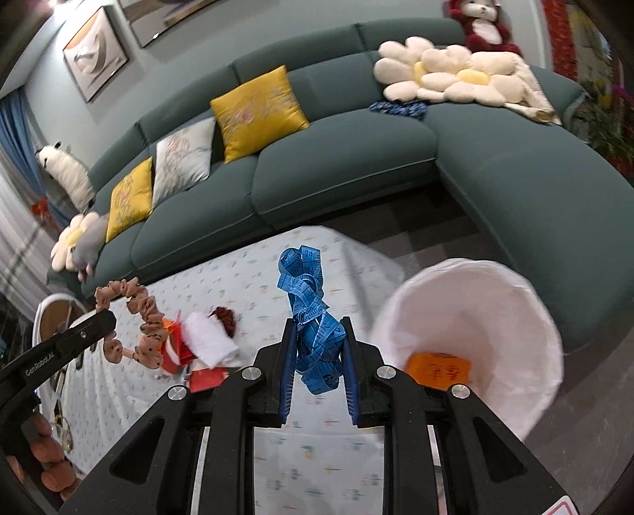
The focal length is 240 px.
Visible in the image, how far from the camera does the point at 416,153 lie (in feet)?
2.392

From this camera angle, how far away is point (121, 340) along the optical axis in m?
0.470

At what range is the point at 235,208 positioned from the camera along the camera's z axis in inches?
33.22

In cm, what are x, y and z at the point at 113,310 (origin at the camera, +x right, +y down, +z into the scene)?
(-65.4, 14.0, 57.1)

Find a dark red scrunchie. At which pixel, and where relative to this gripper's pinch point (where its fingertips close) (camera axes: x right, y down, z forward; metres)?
[226,317], offset (-0.154, 0.048, 0.254)

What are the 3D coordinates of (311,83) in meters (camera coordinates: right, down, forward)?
(-0.037, -0.926, 0.993)

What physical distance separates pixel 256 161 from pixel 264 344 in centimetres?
89.3

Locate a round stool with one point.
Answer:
[56,317]

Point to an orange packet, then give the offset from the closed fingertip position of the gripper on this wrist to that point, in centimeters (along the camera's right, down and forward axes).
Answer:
(438, 367), offset (22.8, 15.6, 27.4)

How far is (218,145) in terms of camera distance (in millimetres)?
1096

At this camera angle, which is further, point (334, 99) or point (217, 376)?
point (334, 99)

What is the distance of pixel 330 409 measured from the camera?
10.36 inches

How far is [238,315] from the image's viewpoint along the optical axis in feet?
1.325

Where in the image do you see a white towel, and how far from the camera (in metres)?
[208,343], 0.323 metres

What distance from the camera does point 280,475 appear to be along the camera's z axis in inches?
8.65

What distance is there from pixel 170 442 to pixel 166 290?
59.1cm

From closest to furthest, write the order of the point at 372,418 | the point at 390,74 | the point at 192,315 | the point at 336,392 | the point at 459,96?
the point at 372,418, the point at 336,392, the point at 192,315, the point at 459,96, the point at 390,74

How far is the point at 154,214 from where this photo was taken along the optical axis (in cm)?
103.0

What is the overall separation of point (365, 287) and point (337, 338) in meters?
0.342

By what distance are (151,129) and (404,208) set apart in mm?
1564

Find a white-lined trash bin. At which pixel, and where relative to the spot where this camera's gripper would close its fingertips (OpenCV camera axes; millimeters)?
(511, 317), offset (283, 38, 145)

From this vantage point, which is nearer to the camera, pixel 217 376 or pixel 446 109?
pixel 217 376

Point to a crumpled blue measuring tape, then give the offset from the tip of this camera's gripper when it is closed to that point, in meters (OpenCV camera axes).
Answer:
[311,313], offset (-0.004, -0.014, -0.014)
